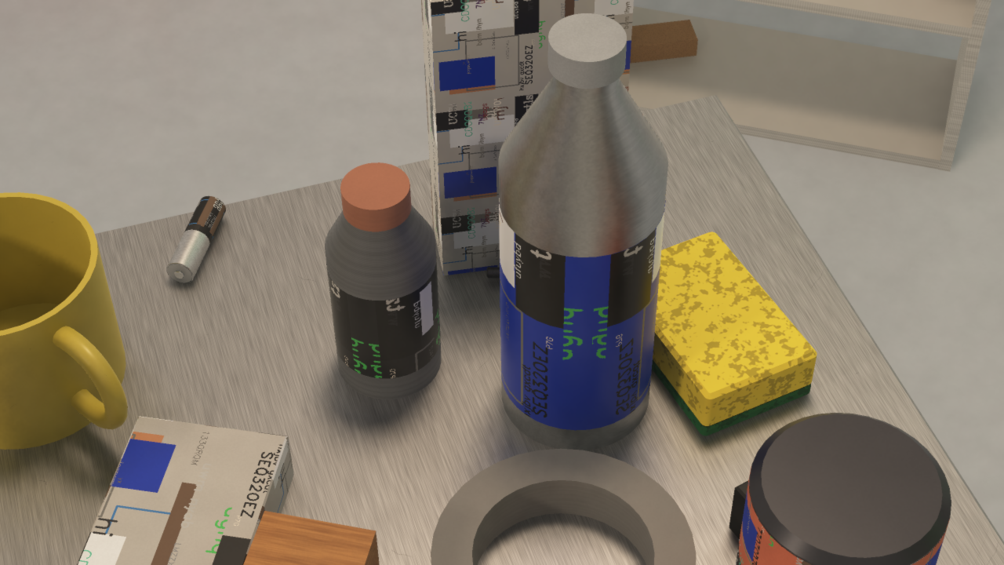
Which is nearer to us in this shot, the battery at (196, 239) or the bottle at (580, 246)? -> The bottle
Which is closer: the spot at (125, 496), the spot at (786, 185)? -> The spot at (125, 496)
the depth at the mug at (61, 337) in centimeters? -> 74.6 cm
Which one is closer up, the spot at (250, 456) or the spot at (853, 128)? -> The spot at (250, 456)
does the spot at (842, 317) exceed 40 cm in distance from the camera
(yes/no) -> Yes
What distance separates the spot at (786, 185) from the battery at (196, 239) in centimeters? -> 153.5 cm
